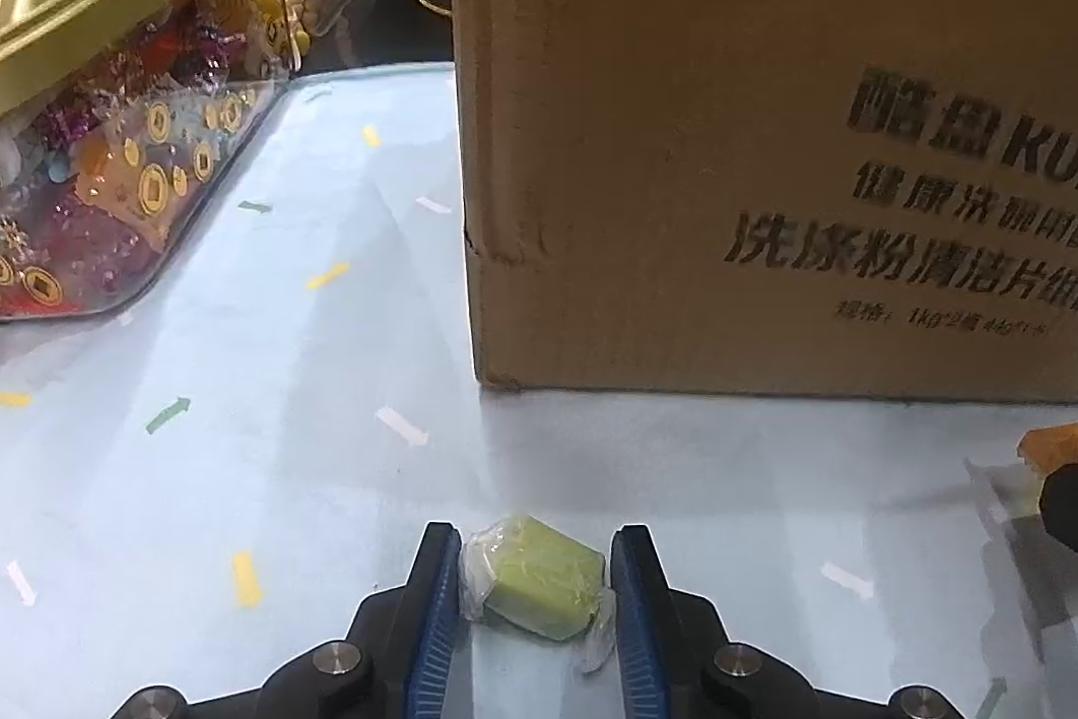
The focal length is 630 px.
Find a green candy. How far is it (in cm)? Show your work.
Position in the image: (540, 586)
Opposite edges: (516, 626), (547, 524)
Size in the image = sqrt((547 - 516)**2 + (626 - 524)**2) = 107 px
Real size ~ 2.1 cm
Distance from the camera = focal length * real size / size in the image = 630 * 2.1 / 107 = 12.4 cm
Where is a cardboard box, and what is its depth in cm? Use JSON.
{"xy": [798, 100], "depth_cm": 9.2}
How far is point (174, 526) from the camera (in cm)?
13.1
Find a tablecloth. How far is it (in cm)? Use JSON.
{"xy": [136, 507], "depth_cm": 13.3}
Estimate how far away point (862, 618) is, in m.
0.121
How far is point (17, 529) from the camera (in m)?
0.125
